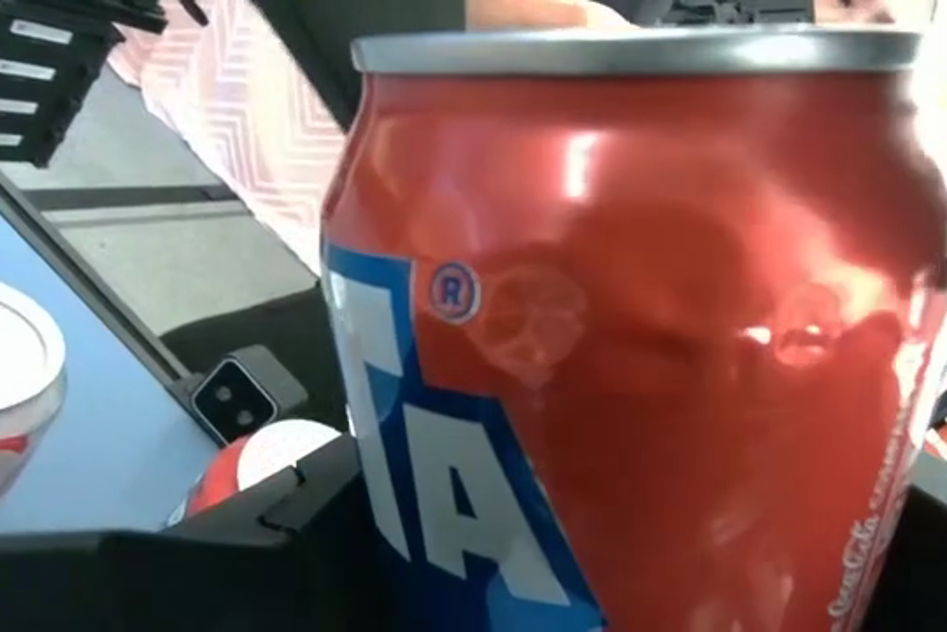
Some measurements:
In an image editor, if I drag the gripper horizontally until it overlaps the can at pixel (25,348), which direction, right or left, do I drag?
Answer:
left
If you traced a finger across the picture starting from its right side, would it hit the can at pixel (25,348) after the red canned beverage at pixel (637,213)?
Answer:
yes
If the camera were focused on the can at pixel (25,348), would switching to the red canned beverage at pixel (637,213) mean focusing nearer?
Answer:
yes
